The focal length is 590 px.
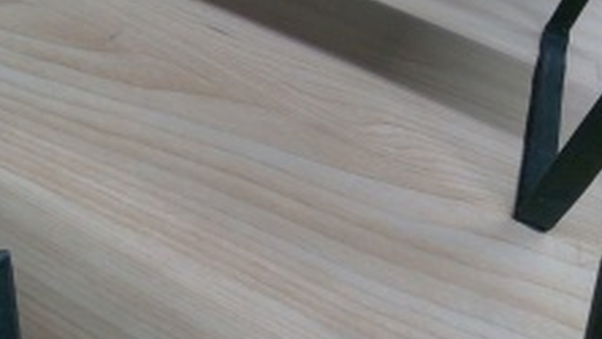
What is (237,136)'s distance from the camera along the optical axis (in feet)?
0.584

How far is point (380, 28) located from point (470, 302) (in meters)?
0.156

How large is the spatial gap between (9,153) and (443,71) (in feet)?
0.574

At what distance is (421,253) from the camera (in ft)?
0.524

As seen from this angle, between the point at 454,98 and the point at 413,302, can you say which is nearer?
the point at 413,302

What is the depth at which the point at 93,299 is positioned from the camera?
0.118 m

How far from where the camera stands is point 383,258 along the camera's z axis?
15.3cm

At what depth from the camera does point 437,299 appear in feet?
0.485

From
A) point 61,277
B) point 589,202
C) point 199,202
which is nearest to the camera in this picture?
point 61,277

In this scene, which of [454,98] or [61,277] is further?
[454,98]

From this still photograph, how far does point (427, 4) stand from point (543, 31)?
0.201 feet

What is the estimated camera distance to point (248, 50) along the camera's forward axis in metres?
0.224

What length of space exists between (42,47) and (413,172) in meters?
0.125

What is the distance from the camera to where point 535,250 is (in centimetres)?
17.5

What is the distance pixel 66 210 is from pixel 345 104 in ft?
0.356

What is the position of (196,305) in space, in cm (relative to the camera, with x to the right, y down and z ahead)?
(-2.3, 3.0, 12.5)

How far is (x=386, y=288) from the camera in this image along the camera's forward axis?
14.6cm

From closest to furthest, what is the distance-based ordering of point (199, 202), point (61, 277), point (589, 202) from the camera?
point (61, 277)
point (199, 202)
point (589, 202)

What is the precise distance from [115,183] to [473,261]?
0.320 ft

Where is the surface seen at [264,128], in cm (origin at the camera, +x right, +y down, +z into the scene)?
(-1.2, -1.2, 18.5)

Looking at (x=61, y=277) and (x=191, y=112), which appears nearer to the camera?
(x=61, y=277)

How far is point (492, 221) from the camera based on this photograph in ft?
0.593

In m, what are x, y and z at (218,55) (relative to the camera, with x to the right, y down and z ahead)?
(-0.030, -0.040, 0.214)
